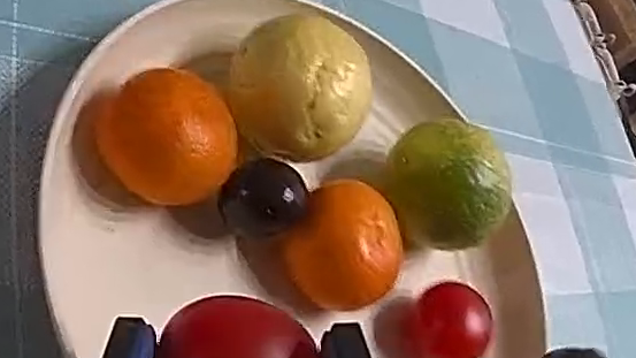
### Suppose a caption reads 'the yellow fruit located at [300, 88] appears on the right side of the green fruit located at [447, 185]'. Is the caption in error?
yes

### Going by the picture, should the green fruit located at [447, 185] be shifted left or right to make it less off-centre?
left

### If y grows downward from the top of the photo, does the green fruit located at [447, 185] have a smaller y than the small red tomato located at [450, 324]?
yes

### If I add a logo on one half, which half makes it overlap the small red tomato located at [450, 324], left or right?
right

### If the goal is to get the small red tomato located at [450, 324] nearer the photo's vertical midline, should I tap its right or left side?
right

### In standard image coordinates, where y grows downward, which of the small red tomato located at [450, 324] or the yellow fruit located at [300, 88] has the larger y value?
the small red tomato

